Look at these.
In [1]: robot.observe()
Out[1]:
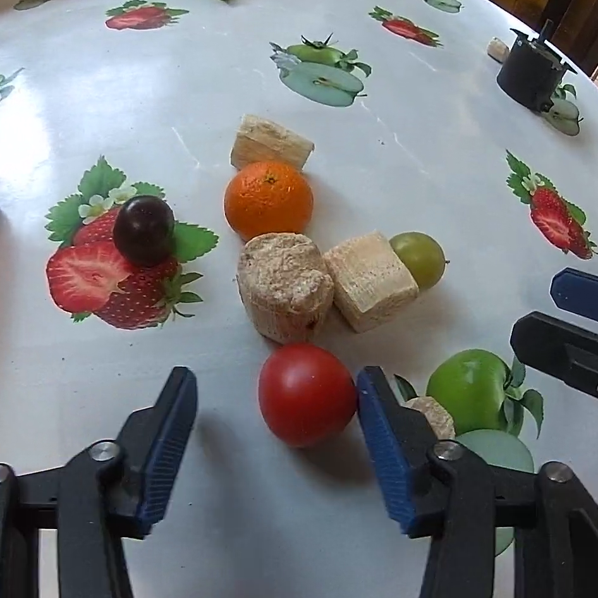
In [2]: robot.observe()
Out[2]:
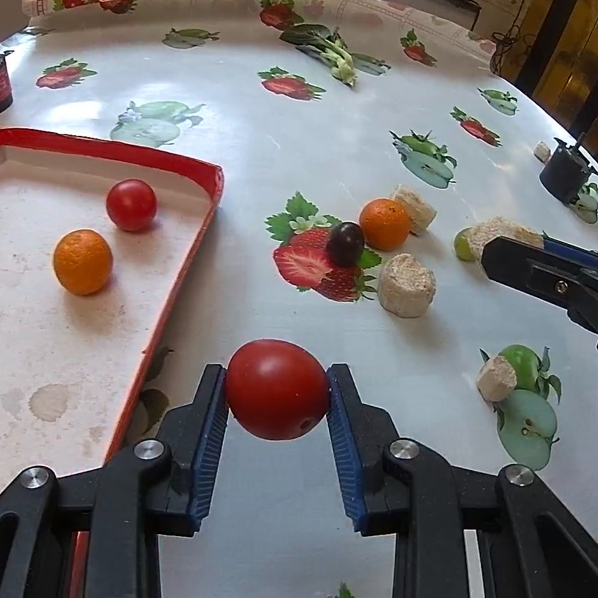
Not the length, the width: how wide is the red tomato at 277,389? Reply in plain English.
Roughly 0.030 m.
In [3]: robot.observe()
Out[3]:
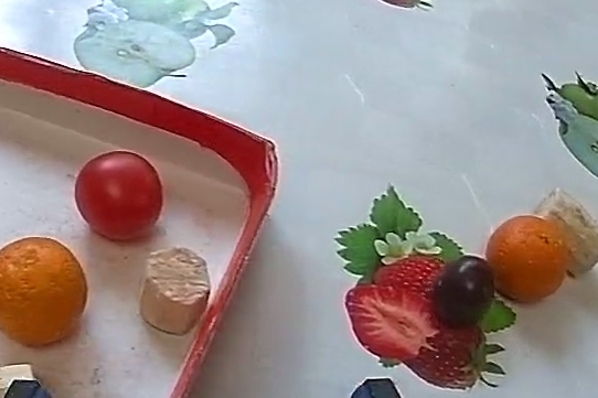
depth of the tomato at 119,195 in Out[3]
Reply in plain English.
The depth is 0.240 m.
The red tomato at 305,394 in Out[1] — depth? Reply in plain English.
Looks like 0.111 m.
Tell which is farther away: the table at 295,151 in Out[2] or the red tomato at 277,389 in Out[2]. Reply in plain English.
I'd go with the table.
